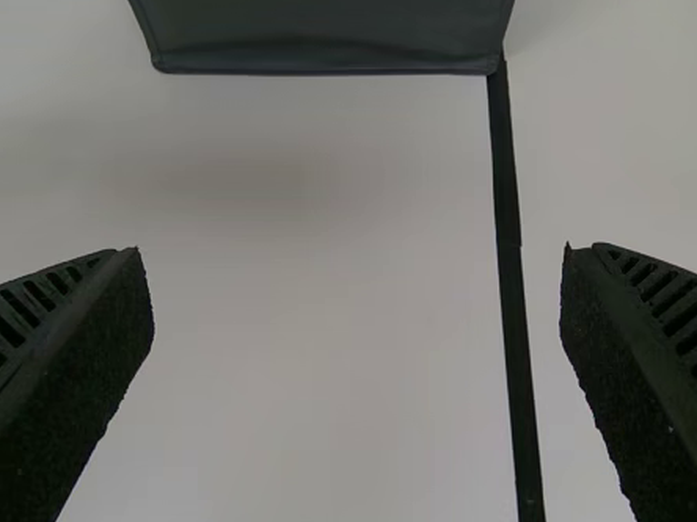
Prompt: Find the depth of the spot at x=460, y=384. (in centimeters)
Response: The camera is 42.7 centimeters from the spot at x=460, y=384.

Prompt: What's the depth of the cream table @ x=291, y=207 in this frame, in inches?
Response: Close to 18.9 inches.

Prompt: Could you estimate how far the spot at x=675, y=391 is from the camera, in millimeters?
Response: The camera is 75 millimeters from the spot at x=675, y=391.

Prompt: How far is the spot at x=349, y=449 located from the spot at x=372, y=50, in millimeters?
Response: About 309 millimeters.

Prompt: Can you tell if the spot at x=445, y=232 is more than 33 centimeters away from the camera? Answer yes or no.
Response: Yes.

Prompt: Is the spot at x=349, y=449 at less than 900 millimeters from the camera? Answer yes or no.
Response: Yes.

